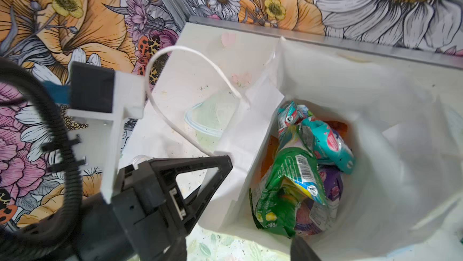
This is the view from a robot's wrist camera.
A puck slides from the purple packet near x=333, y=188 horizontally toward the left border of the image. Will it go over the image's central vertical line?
yes

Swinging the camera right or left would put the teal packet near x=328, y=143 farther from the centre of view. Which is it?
left

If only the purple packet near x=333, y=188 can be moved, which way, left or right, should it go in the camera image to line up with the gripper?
left

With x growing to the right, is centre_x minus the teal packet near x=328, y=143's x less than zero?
yes

